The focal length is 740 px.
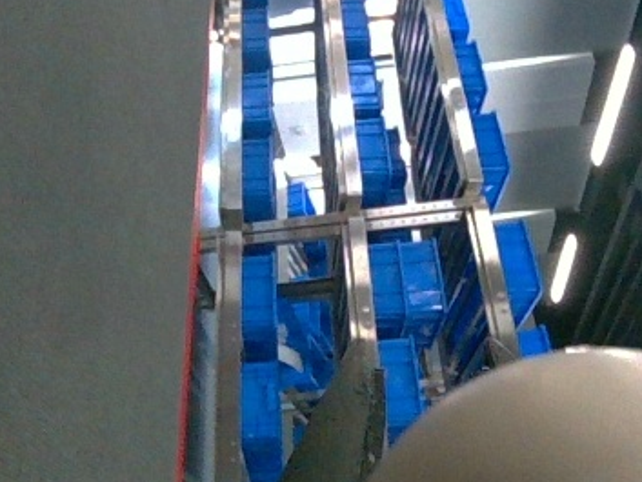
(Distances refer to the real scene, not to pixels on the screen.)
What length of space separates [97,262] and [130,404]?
0.382 ft

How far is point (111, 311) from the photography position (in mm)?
527

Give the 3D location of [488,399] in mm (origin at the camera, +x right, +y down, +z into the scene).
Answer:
(19, 18, 84)

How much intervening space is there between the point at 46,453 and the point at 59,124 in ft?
0.641

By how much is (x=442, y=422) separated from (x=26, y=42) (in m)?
0.407

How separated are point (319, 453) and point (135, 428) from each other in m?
0.492

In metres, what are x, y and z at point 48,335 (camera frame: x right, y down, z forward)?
(-0.154, 0.053, 0.422)

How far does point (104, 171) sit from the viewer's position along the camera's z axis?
0.536m

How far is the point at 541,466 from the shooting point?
0.075 meters

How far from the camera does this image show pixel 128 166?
0.590 meters

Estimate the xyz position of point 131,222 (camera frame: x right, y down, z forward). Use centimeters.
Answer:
(-15.1, -1.6, 59.0)

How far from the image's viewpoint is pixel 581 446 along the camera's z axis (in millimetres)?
75

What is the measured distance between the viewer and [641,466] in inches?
2.83

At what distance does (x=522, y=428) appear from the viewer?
0.079 metres

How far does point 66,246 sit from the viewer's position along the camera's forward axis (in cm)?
45.7

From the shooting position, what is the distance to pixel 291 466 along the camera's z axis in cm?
9.6
